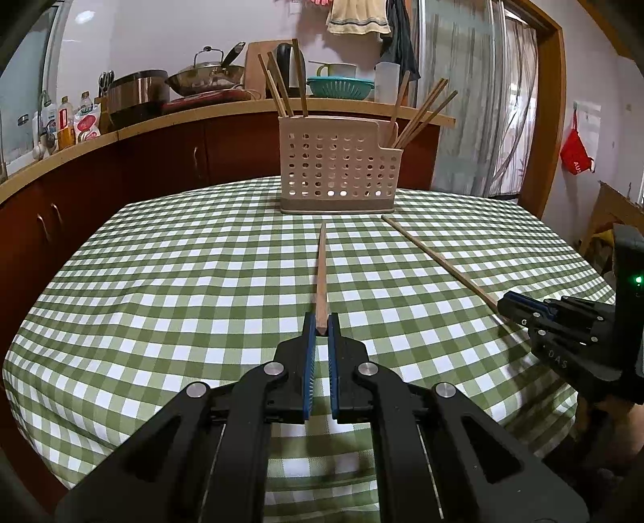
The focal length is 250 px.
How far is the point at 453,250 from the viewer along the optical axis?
0.30 meters

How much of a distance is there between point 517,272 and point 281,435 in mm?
338

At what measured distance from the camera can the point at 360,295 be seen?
227mm

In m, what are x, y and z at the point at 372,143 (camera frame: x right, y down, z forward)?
(0.072, -0.164, 0.317)

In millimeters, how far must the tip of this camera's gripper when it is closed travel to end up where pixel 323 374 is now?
54

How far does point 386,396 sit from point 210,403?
0.06 meters

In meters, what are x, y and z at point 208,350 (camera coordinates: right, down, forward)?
(-0.087, 0.070, 0.169)

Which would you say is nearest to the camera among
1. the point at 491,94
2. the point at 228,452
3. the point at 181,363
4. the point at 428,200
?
the point at 228,452

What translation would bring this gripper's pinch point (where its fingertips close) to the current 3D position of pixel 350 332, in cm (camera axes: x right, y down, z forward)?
(2.3, 2.3, 6.3)

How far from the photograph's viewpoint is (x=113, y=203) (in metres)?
0.60

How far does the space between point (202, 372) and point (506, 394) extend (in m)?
0.23

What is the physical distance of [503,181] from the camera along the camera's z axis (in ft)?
5.33

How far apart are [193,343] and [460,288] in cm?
26.2

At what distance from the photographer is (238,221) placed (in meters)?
0.35

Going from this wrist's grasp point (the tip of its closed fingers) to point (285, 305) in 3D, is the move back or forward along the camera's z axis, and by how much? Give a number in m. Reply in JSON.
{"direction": "forward", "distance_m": 0.081}

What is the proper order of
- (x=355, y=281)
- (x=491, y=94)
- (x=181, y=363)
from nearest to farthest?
(x=181, y=363) → (x=355, y=281) → (x=491, y=94)

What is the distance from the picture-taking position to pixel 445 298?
0.731ft

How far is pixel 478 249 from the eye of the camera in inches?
12.15

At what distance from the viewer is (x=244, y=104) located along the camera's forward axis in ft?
1.88

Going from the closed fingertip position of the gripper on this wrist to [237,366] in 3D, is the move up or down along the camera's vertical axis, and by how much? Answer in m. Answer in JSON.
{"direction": "down", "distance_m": 0.042}

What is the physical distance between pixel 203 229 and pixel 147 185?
59.9 cm

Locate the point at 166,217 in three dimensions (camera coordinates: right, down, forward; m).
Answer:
(-0.267, -0.073, 0.365)

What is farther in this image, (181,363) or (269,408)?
(181,363)

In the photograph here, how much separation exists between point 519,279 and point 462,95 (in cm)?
166.6

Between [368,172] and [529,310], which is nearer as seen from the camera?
[529,310]

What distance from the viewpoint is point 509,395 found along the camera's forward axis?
129 millimetres
